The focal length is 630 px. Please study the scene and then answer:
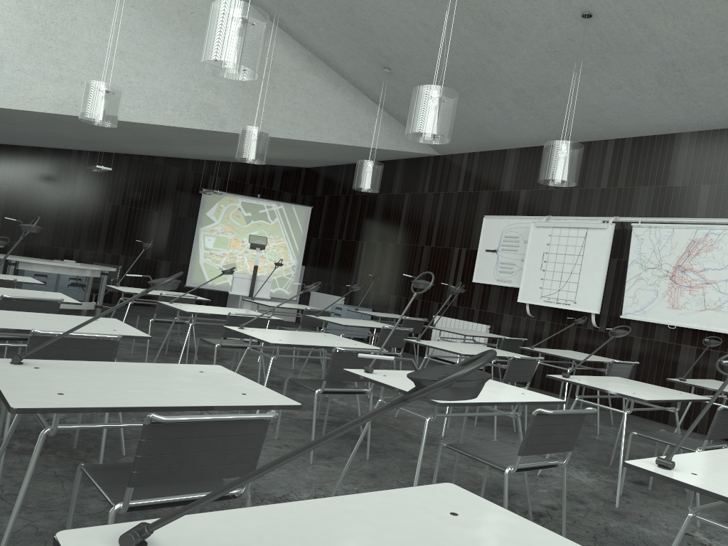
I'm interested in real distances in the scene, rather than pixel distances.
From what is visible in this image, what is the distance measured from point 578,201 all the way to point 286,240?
557 centimetres

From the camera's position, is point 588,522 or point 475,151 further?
point 475,151

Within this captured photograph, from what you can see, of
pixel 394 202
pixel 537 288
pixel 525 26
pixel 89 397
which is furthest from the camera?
pixel 394 202

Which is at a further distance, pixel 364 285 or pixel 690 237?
pixel 364 285

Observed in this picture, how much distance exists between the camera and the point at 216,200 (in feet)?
37.5

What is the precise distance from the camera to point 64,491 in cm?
279

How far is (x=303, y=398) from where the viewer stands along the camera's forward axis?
18.0ft

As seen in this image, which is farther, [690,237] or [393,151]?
[393,151]

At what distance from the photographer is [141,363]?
251 centimetres

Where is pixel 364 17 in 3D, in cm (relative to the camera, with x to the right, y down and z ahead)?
(0, -301, 743)

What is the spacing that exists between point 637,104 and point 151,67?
557 cm

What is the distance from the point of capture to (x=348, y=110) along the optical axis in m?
9.10

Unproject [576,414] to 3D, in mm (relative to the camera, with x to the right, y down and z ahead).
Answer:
(929, 618, 2749)

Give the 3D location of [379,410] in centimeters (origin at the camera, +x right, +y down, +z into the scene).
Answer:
(2, 20, 91)

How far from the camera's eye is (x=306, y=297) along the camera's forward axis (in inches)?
501

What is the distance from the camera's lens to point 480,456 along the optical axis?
2.80 meters

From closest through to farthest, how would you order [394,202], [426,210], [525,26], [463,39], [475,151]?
1. [525,26]
2. [463,39]
3. [475,151]
4. [426,210]
5. [394,202]

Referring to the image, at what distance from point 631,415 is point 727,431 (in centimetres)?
362

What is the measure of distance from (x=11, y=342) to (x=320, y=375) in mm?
3066

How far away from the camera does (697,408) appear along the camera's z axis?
6607 mm

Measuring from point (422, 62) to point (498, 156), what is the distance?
2.11 metres

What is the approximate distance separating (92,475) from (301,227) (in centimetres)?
999

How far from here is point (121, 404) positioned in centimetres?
183
